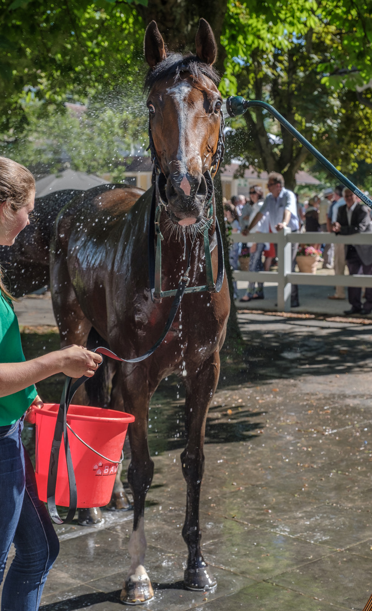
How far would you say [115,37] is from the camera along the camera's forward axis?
12680 mm

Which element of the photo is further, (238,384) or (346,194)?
(346,194)

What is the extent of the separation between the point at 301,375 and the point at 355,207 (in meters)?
5.68

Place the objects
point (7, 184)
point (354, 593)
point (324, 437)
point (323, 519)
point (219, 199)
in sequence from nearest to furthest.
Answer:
point (7, 184) → point (354, 593) → point (323, 519) → point (324, 437) → point (219, 199)

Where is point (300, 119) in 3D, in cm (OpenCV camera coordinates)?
(434, -704, 2542)

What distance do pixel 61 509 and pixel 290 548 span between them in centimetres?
167

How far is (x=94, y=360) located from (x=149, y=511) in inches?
103

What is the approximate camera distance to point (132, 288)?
3666 millimetres

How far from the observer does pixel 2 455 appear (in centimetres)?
233

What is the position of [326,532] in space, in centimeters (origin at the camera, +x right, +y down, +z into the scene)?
(88, 142, 418)

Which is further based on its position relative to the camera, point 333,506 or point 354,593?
point 333,506

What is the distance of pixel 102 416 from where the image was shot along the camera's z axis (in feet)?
11.2

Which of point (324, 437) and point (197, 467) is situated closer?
point (197, 467)

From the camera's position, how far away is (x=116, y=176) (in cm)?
1980

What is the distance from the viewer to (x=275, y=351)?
9.87 metres

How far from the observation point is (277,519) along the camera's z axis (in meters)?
4.40

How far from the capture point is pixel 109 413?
3379mm

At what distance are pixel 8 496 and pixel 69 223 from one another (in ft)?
10.8

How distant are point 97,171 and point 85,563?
2732 cm

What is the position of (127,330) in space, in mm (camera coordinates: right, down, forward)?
(-321, 135, 3680)

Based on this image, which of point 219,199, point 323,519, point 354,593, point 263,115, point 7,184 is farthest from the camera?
point 263,115

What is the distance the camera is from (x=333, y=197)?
1902 centimetres

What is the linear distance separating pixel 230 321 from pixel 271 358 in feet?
2.54
